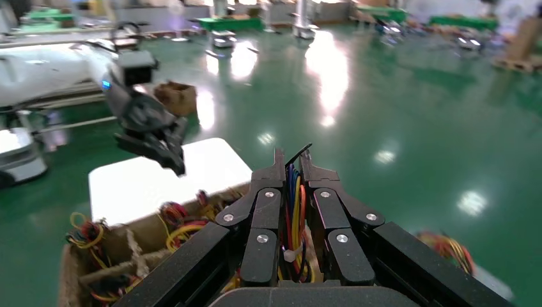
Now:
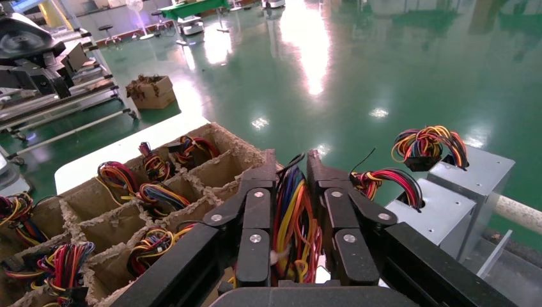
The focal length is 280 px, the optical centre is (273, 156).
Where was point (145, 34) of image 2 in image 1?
[177, 36]
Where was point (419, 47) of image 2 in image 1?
[435, 105]
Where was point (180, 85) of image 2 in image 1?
[202, 96]
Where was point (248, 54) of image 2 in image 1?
[271, 78]
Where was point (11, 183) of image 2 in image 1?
[30, 161]
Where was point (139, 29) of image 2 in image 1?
[173, 30]
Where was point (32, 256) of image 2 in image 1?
[110, 280]
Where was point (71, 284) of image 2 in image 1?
out of view
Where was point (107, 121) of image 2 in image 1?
hidden
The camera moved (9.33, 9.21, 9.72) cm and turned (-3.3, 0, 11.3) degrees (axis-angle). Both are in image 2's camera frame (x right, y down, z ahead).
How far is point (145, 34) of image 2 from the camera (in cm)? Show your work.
Same point in image 1: (177, 36)
Lens distortion: small
With the camera's turn undone = (177, 36) rotated by (3.3, 0, -11.3) degrees = (151, 38)
Parallax in x = 151 - 145 = 6 px, too small to triangulate
Depth by eye ≈ 632.6 cm
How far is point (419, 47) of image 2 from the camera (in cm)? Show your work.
Same point in image 1: (435, 105)
Lens distortion: small
With the camera's turn undone = (435, 105) rotated by (3.3, 0, -11.3) degrees = (423, 57)
Parallax in y = 57 - 47 = 10 px
Pixels from centre = 57 - 156 = -99 px
Depth = (focal length * move down - pixels from centre * move ahead) / parallax = (280 * 9.21 - (-99) * 9.72) / 10 = (2578.8 - (-962.28)) / 10 = 3541.08 / 10 = 354.1 cm
